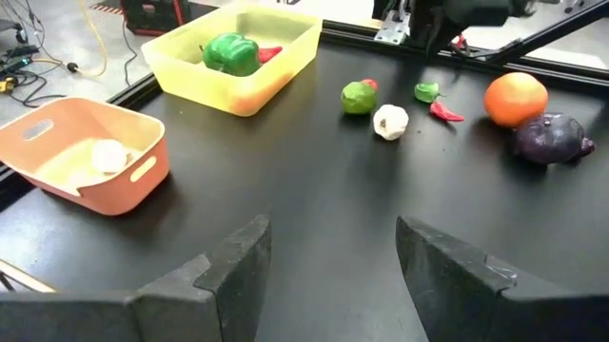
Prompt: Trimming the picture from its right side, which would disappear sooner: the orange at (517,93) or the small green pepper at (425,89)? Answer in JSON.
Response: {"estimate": "the orange"}

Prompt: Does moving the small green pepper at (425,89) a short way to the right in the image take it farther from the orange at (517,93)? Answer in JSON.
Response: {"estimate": "no"}

